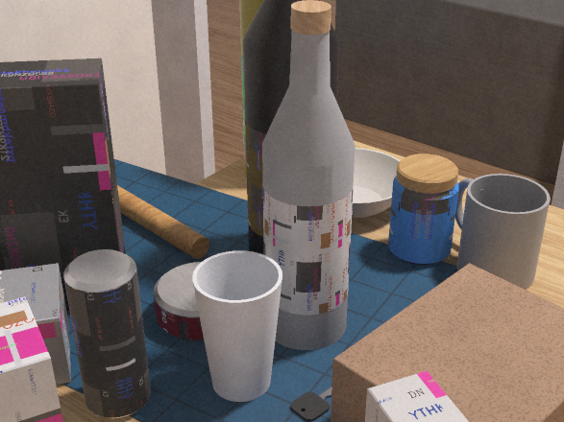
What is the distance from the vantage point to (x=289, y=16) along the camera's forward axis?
0.721 m

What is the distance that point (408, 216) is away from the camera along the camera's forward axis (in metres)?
0.826

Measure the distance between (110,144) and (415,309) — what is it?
31.2cm

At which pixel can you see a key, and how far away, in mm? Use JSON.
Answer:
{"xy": [311, 405], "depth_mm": 678}

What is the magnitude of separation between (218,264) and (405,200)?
0.233 meters

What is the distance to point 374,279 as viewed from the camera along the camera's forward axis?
2.740ft

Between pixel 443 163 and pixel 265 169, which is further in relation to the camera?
pixel 443 163

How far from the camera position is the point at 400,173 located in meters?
0.821

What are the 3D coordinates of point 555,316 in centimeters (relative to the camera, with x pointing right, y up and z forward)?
(22.3, -8.6, 66.8)

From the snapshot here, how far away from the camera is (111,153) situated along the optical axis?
0.765 meters

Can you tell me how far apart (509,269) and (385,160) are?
0.796ft

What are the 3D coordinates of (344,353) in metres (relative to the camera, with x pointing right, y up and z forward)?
(0.048, -0.109, 0.630)

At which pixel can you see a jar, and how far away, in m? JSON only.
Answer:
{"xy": [423, 209], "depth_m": 0.816}

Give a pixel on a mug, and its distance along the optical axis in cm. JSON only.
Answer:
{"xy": [502, 231], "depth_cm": 77.9}

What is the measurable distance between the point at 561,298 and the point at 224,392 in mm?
352

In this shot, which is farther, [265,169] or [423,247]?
[423,247]

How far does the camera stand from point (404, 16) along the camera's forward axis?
241.5 cm

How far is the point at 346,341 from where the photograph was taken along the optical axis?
0.752 meters

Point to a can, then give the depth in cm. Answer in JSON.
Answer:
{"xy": [109, 332], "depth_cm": 62.1}

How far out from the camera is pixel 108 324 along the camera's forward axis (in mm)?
618
